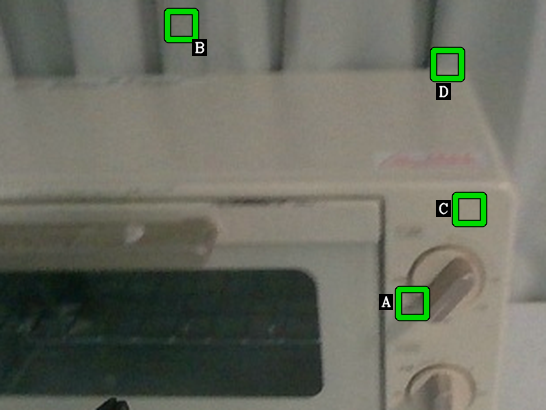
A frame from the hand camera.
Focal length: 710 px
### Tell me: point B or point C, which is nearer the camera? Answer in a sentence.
Point C is closer.

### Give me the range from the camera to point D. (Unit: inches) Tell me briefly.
19.5 inches from the camera.

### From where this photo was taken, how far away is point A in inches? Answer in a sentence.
Its depth is about 13.9 inches.

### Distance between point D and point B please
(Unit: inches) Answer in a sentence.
They're about 7.4 inches apart.

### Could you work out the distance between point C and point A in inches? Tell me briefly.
Looks like 2.3 inches.

